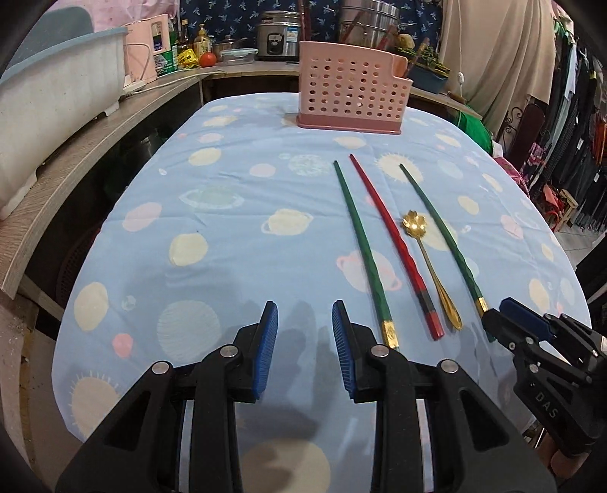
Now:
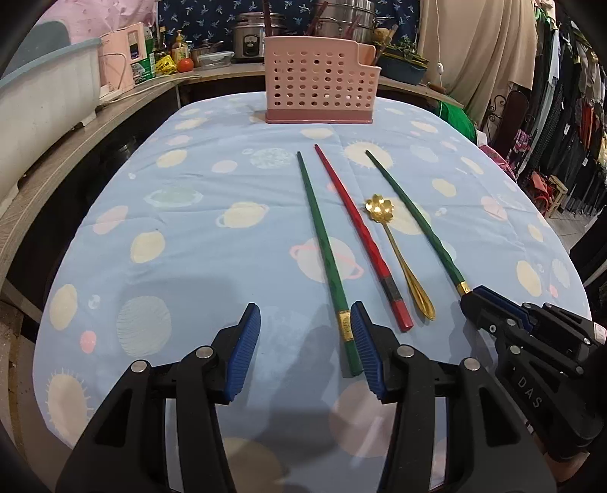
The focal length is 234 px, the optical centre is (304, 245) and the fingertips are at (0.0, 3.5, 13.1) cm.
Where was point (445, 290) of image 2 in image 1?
[467, 304]
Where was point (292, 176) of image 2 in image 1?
[331, 186]
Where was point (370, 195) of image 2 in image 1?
[406, 211]
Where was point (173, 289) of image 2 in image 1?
[220, 295]
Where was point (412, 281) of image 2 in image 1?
[443, 294]
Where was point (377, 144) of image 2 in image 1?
[408, 157]
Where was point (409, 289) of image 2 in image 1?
[440, 302]
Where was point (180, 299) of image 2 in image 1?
[229, 304]
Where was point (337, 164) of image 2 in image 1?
[373, 176]
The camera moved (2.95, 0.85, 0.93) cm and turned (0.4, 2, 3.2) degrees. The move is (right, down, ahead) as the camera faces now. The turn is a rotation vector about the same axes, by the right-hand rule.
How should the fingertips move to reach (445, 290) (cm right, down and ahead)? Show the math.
Same point in image 1: (467, 304)
Lens distortion: too large to triangulate
Depth ≈ 15.2 cm
Right of the camera ≈ 10.7 cm
Down from the camera ≈ 3.4 cm
From the fingertips = (right, down, depth) - fingertips = (10.7, 3.4, 15.2) - (0.0, 3.5, 13.1) = (10.7, -0.1, 2.1) cm
Is that point where the fingertips would close? no
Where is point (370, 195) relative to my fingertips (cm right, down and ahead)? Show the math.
Same point in image 1: (406, 211)
Lens distortion: too large to triangulate
Depth ≈ 21.9 cm
Right of the camera ≈ 6.5 cm
Down from the camera ≈ -4.9 cm
From the fingertips = (right, down, depth) - fingertips = (6.5, -4.9, 21.9) - (0.0, 3.5, 13.1) = (6.5, -8.4, 8.8) cm
Is that point where the fingertips would close? no
